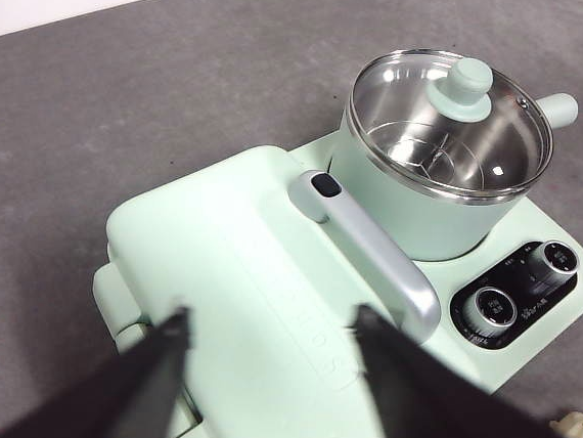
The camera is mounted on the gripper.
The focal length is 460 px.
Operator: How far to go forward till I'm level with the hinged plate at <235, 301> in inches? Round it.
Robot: Roughly 7 in ahead of the tips.
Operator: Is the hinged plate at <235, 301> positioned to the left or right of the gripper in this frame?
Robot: Looks like left.
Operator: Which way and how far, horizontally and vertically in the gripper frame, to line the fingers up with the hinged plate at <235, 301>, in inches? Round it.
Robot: The gripper should go 1 in left and 4 in down.
